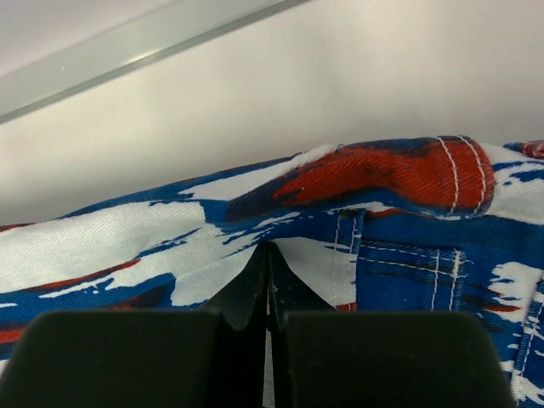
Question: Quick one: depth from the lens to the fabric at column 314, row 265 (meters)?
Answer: about 0.134 m

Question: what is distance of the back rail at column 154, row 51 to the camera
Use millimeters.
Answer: about 166 mm

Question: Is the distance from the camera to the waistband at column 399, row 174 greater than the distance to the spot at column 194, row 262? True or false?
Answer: false

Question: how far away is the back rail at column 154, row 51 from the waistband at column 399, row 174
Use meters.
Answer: about 0.134 m

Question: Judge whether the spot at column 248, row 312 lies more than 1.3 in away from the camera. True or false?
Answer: true

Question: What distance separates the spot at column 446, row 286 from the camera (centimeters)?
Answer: about 12.9 cm

